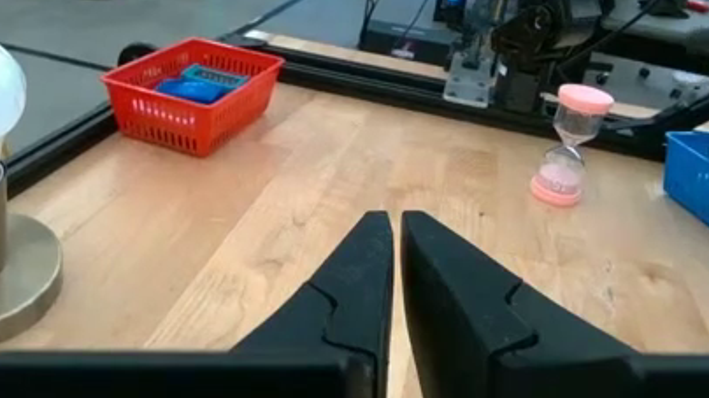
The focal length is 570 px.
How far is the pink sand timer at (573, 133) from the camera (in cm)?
49.0
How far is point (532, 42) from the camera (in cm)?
59.5
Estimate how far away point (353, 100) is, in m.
0.65
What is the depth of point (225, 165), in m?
0.49
